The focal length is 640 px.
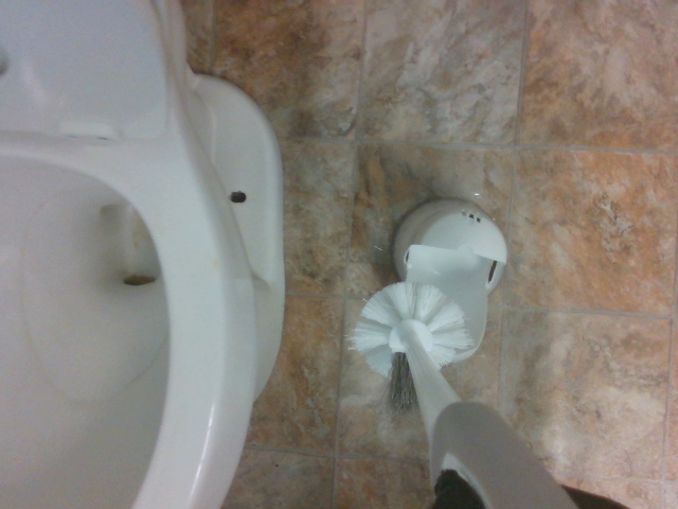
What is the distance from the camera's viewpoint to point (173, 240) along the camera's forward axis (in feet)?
1.47

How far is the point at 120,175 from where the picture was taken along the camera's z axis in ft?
1.50

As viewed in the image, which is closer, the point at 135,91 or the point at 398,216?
the point at 135,91

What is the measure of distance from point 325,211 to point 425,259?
15.3 centimetres

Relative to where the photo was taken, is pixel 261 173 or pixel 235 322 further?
pixel 261 173

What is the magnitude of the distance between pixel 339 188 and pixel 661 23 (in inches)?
17.04

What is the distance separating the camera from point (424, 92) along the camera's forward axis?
803mm

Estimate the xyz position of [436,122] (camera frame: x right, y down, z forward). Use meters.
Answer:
(0.118, -0.155, 0.800)

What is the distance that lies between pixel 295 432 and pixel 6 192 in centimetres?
43.5

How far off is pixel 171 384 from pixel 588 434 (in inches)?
21.47

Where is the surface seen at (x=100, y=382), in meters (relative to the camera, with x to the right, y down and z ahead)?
(-0.237, 0.133, 0.637)

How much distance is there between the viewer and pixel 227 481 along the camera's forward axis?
47.3 centimetres

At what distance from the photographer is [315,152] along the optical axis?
813 mm

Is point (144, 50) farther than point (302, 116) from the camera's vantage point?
No

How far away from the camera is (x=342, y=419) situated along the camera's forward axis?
804 mm

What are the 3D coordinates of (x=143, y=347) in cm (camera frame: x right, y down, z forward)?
(-19.6, 9.9, 64.0)

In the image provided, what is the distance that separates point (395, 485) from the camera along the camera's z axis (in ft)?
2.61

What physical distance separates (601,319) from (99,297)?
575 millimetres

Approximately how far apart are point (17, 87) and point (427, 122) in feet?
1.75

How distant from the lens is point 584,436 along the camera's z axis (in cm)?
77.6

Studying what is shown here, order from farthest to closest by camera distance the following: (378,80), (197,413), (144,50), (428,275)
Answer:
(378,80)
(428,275)
(197,413)
(144,50)

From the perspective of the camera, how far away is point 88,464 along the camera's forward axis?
22.71 inches

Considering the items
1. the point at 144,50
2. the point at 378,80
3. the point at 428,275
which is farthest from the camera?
the point at 378,80
